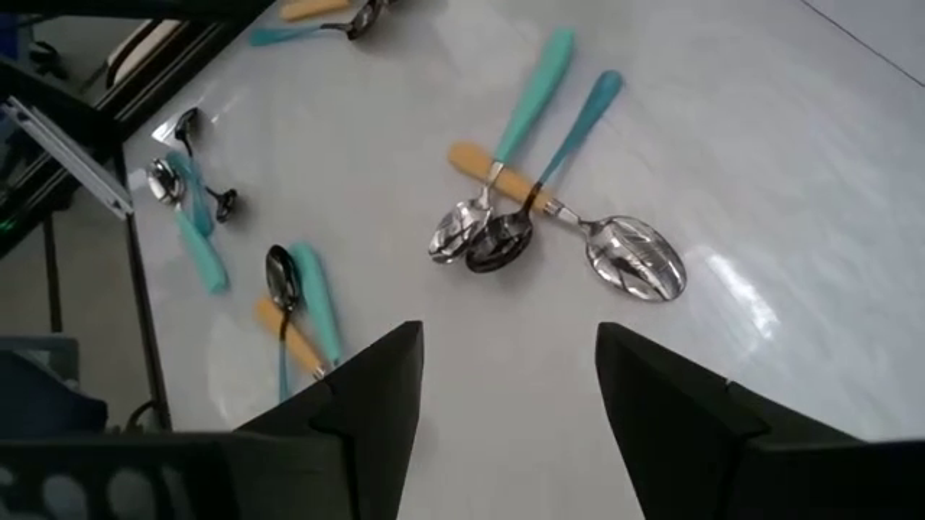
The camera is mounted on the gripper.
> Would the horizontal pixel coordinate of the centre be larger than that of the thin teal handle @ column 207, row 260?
yes
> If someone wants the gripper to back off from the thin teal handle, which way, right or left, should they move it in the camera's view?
right
